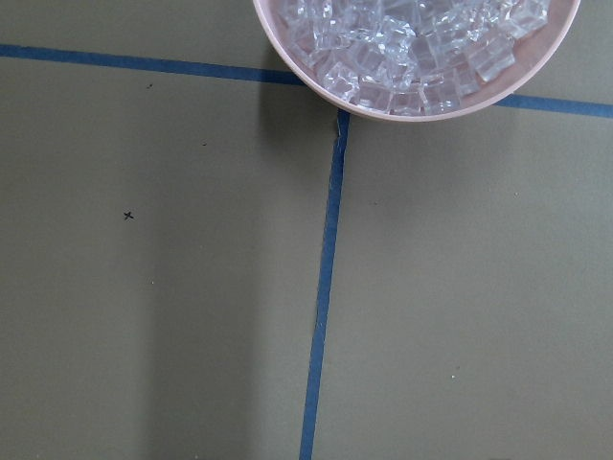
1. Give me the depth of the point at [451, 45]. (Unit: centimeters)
Its depth is about 29.9 cm.
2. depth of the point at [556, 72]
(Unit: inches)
Roughly 14.0 in.
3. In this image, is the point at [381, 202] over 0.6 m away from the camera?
Nope.
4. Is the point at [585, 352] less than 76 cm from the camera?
Yep.
